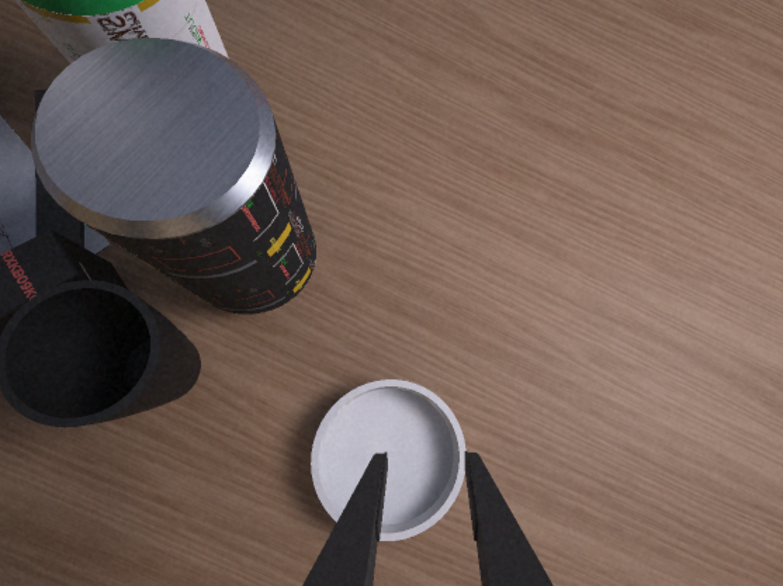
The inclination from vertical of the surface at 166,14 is 0°.
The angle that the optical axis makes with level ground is 73°.
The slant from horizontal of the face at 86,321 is 82°.
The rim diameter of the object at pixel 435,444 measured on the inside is 7.3 centimetres.
